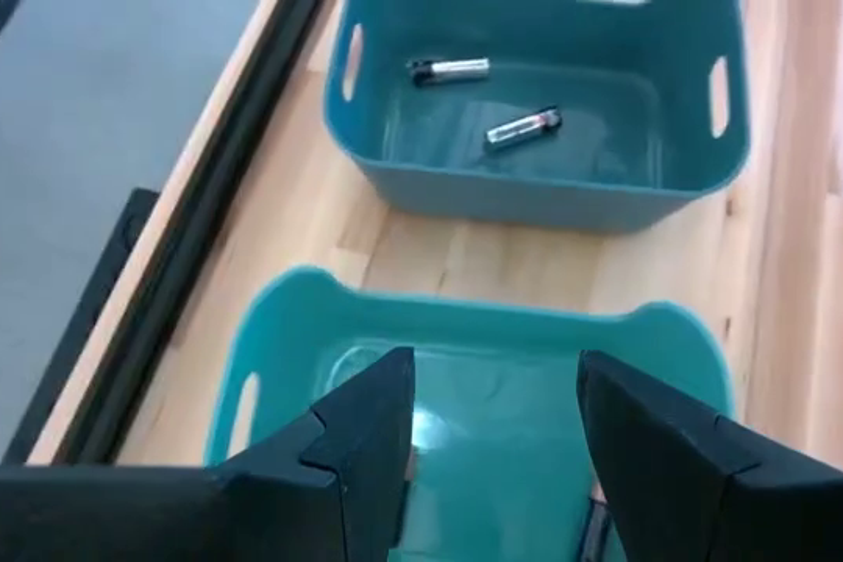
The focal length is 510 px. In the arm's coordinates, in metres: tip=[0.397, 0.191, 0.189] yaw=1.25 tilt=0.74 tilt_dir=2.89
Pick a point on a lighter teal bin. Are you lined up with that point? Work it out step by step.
Lighter teal bin: at (501, 483)
Spot straight below the gripper: (498, 446)
Gap right in the image ≈ 0.002 m
Gap up in the image ≈ -0.018 m
Image right, in the arm's axes = (cos(yaw), sin(yaw)) = (cos(1.25), sin(1.25)) = (0.315, 0.949)
Image up, in the arm's axes = (-sin(yaw), cos(yaw)) = (-0.949, 0.315)
Move = gap right · image right + gap up · image up = 0.002 · (0.315, 0.949) + (-0.018) · (-0.949, 0.315) = (0.018, -0.004) m
New position = tip + move = (0.397, 0.191) + (0.018, -0.004) = (0.415, 0.187) m
Distance to move = √(0.018² + (-0.004)²) = 0.018 m
Lined up (within 0.02 m)? 0.018 < 0.02, so yes
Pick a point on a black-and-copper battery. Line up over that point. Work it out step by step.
Black-and-copper battery: at (536, 125)
Spot straight below the gripper: (498, 446)
Gap right in the image ≈ 0.030 m
Gap up in the image ≈ 0.190 m
Image right, in the arm's axes = (cos(yaw), sin(yaw)) = (cos(1.25), sin(1.25)) = (0.315, 0.949)
Image up, in the arm's axes = (-sin(yaw), cos(yaw)) = (-0.949, 0.315)
Move = gap right · image right + gap up · image up = 0.030 · (0.315, 0.949) + 0.190 · (-0.949, 0.315) = (-0.171, 0.088) m
New position = tip + move = (0.397, 0.191) + (-0.171, 0.088) = (0.226, 0.279) m
Distance to move = √((-0.171)² + 0.088²) = 0.192 m
Lined up before moving (within 0.02 m)? 0.192 ≥ 0.02, so no
